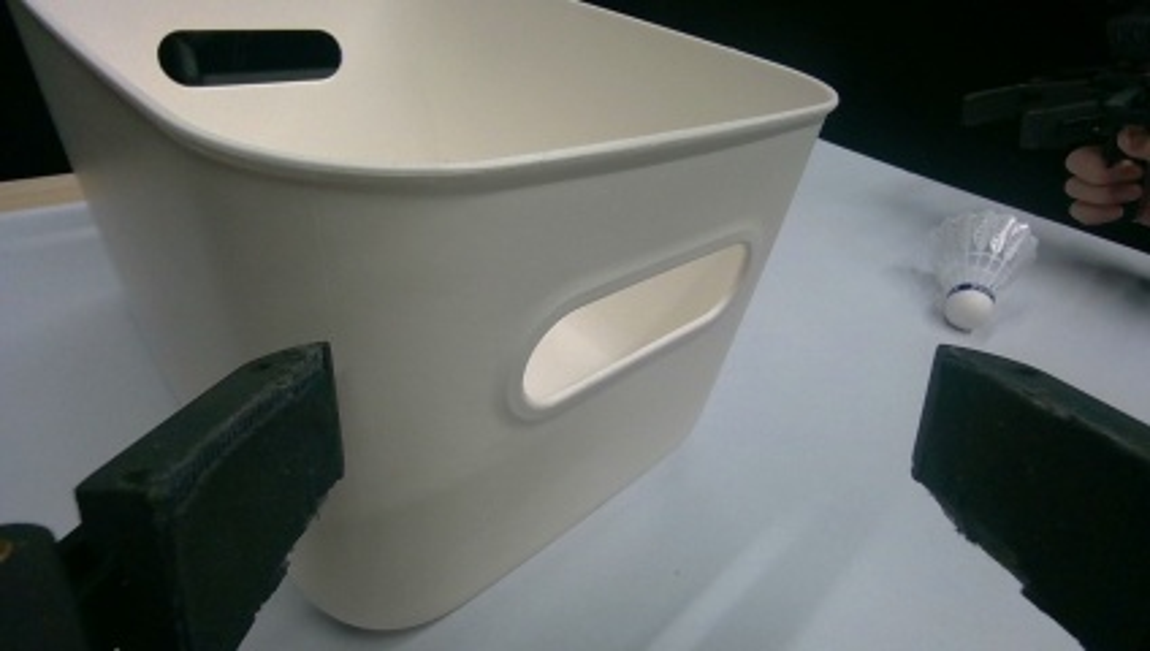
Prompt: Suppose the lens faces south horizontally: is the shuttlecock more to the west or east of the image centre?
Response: west

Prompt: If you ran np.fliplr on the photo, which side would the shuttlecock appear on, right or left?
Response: left

